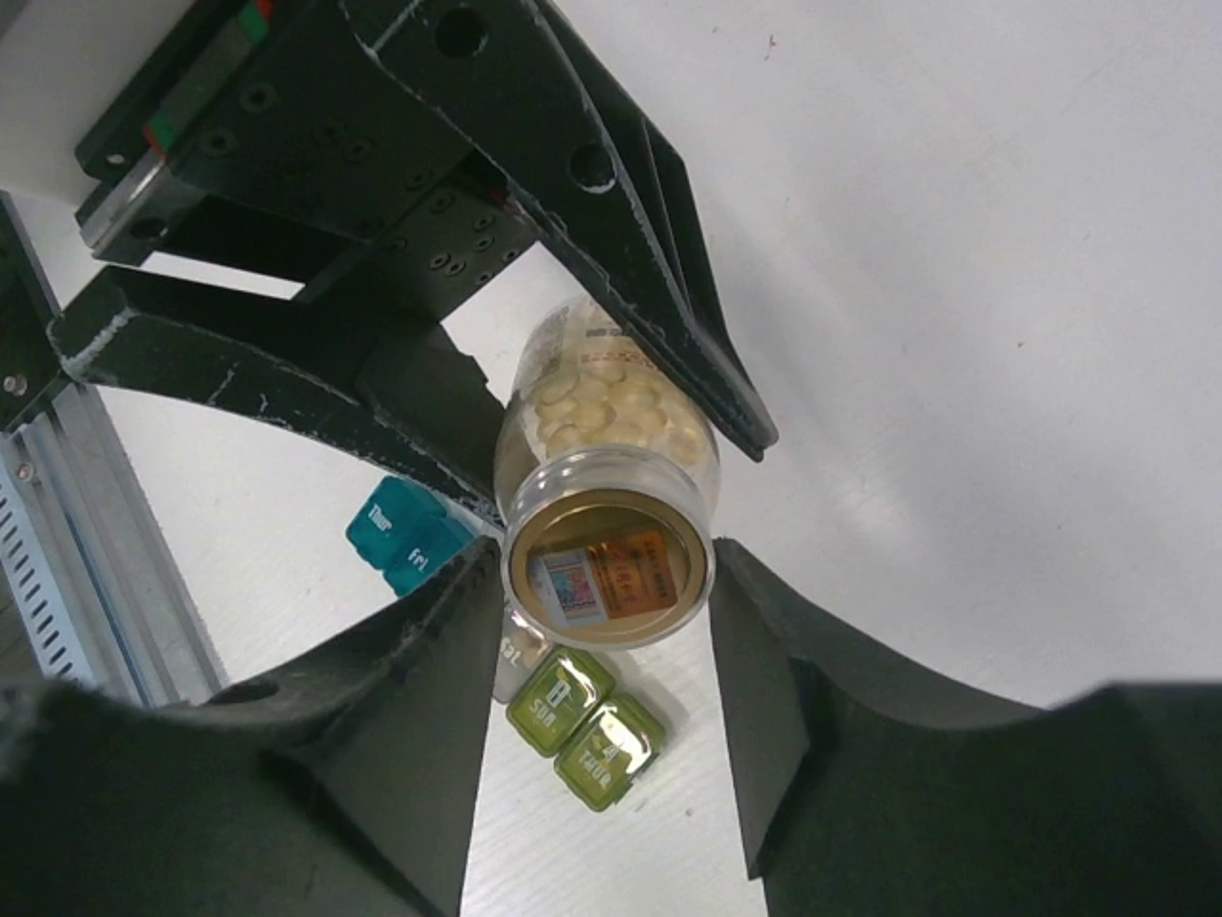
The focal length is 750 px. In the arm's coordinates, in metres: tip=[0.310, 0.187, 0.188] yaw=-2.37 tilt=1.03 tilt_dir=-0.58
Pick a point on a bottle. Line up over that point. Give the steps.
Bottle: at (608, 467)
Where the gripper would land: (747, 549)
Gap right in the picture ~ 0.006 m (measured in the arm's xy plane; from this camera angle, the point appears left of the landing spot)
Gap up in the picture ~ 0.015 m
Picture right, in the arm's axes = (cos(yaw), sin(yaw)) = (cos(-2.37), sin(-2.37)) = (-0.717, -0.697)
Picture up, in the arm's axes = (-sin(yaw), cos(yaw)) = (0.697, -0.717)
Move = gap right * picture right + gap up * picture up = 0.006 * (-0.717, -0.697) + 0.015 * (0.697, -0.717) = (0.006, -0.015) m
New position = tip + move = (0.310, 0.187) + (0.006, -0.015) = (0.316, 0.172) m
Length of the move = sqrt(0.006**2 + (-0.015)**2) = 0.016 m
Lined up before the move (within 0.02 m)? 0.016 < 0.02, so yes
